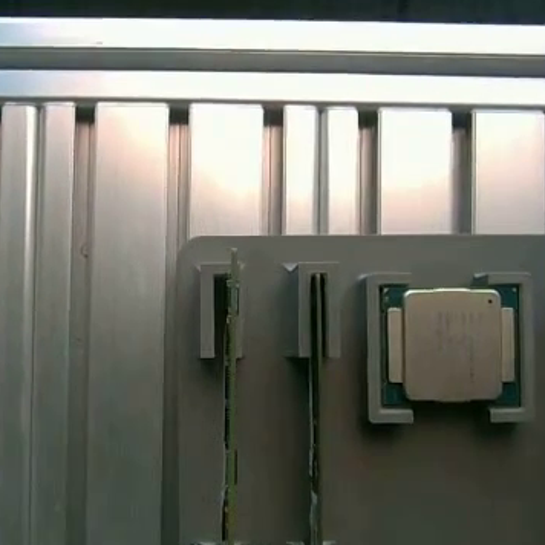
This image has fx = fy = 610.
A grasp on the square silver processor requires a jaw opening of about 4 cm.
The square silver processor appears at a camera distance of 23 cm.
